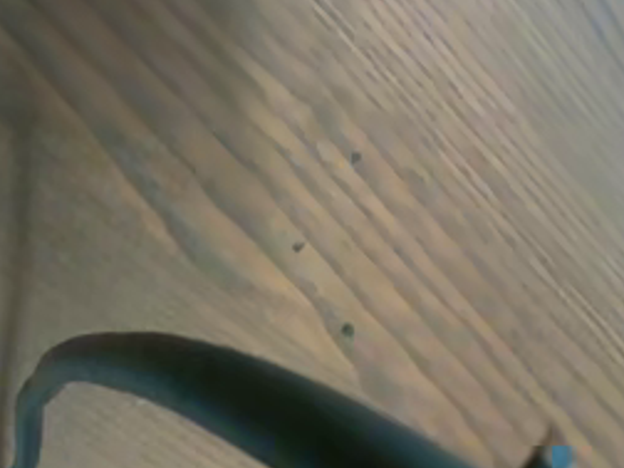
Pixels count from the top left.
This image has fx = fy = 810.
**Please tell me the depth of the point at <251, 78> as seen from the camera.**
26.6cm

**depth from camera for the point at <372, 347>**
29.6cm

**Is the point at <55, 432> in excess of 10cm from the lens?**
yes

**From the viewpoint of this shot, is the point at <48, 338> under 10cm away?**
no

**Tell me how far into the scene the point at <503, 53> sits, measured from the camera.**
34.1cm

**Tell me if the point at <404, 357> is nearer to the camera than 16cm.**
no

